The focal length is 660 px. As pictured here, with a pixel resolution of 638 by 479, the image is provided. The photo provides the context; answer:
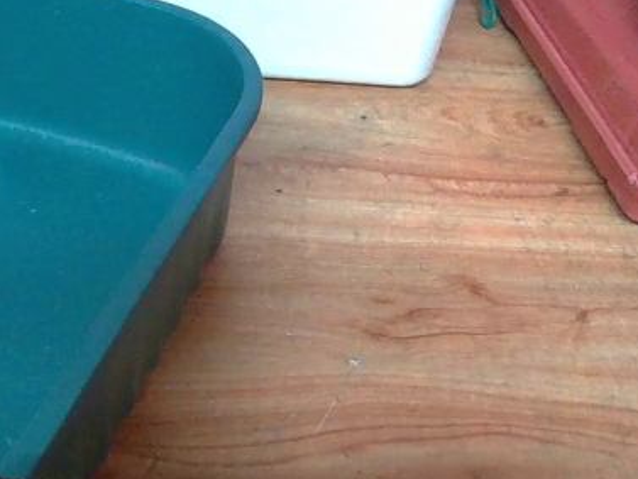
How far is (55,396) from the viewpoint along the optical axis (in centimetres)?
11.2

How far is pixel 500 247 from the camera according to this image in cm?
25.6

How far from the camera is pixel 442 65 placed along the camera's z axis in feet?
1.149

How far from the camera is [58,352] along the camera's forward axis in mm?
194

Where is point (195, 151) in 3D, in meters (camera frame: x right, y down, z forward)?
(-0.046, -0.032, 0.248)

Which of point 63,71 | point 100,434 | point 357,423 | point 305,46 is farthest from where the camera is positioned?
point 305,46

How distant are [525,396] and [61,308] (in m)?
0.149

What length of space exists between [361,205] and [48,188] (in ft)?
0.386

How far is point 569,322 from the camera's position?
0.762ft

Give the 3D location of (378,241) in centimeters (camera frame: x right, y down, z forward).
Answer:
(2.3, 0.1, 25.0)

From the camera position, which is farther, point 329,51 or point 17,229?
point 329,51

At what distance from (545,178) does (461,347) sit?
0.111m

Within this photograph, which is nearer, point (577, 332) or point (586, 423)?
point (586, 423)

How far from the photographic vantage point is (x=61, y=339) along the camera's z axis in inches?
7.77

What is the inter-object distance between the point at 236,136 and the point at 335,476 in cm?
9.7

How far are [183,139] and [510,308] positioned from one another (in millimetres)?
135

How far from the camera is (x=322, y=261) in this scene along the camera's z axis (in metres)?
0.239

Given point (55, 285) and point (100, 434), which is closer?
point (100, 434)

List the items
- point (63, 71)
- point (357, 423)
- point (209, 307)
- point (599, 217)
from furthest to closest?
point (599, 217) > point (63, 71) > point (209, 307) > point (357, 423)

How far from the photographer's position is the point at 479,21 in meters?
0.392

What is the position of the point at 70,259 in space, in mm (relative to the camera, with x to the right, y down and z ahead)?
(-83, 7, 220)

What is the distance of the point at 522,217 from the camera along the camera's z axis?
27.0 cm

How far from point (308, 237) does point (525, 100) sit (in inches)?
6.17
